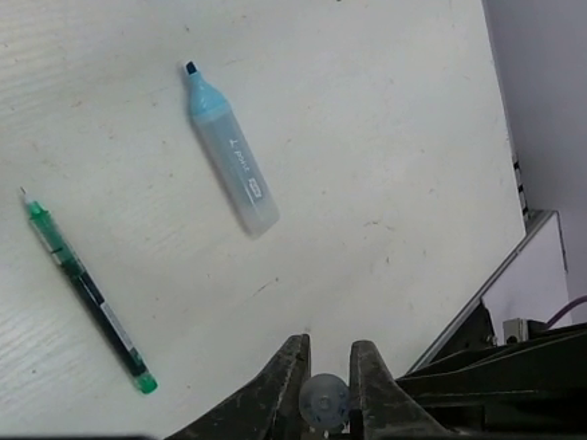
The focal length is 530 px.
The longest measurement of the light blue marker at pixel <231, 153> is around 4 inches.
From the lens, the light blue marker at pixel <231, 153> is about 12 inches away.
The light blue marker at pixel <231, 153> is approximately 1 inch in width.
